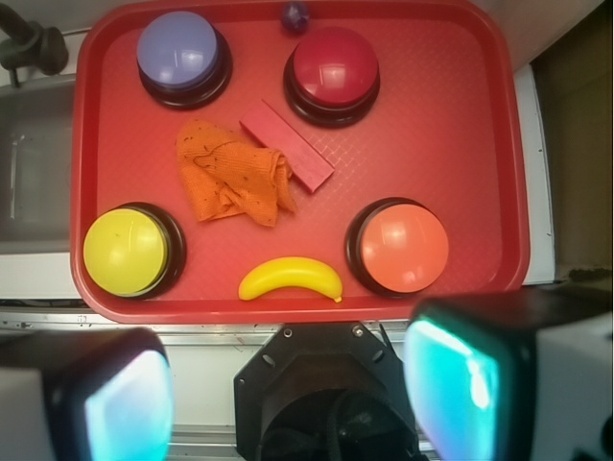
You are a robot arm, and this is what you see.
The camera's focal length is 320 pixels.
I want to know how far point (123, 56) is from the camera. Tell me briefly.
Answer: In this image, the depth of point (123, 56) is roughly 0.293 metres.
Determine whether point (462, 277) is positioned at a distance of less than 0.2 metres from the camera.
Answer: No
